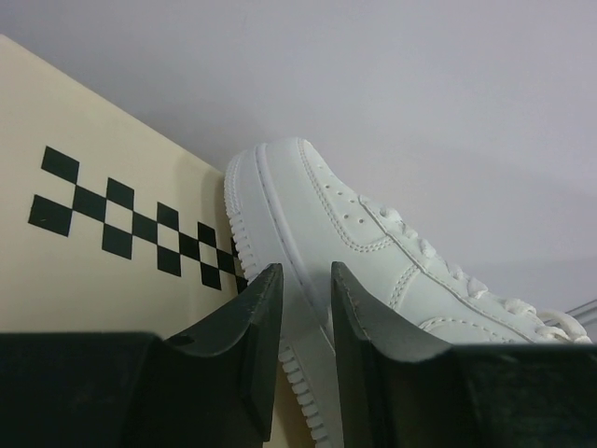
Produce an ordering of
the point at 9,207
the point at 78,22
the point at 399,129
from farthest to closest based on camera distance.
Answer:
the point at 399,129 → the point at 78,22 → the point at 9,207

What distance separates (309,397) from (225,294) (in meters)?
0.062

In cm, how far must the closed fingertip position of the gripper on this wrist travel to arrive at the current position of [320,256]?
1.4

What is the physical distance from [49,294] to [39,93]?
8.3 cm

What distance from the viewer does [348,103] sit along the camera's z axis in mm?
260

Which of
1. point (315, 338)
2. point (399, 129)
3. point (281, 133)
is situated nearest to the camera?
point (315, 338)

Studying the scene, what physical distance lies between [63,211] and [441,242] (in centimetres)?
38.9

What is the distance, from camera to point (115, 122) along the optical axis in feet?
0.547

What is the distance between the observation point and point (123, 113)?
0.175 m

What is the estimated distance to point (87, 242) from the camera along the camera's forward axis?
123 mm

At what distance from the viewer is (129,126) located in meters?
0.174

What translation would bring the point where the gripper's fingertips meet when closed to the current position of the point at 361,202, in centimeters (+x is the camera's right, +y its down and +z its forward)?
(2.6, -3.0, 2.0)

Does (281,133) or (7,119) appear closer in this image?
(7,119)

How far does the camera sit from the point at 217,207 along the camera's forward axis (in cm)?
20.5

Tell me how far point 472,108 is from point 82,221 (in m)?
0.282

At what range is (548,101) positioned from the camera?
0.985ft

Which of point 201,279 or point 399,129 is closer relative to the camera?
point 201,279

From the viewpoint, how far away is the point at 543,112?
308 mm

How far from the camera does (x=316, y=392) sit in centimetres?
14.0

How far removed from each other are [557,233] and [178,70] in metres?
0.487

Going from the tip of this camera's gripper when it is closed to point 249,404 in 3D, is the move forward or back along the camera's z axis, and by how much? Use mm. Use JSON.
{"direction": "back", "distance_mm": 84}

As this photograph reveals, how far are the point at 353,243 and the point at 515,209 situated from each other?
330 mm

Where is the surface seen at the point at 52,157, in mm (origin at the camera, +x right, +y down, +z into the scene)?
(-90, -24, 129)

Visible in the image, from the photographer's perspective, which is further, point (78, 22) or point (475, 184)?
point (475, 184)

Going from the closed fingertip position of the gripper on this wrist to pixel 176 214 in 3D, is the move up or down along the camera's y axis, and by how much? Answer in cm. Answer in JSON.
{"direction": "up", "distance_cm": 2.4}

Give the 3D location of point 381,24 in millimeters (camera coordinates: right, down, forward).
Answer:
(48, -124, 224)

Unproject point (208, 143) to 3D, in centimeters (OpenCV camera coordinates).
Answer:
(-6.8, -5.8, 26.0)
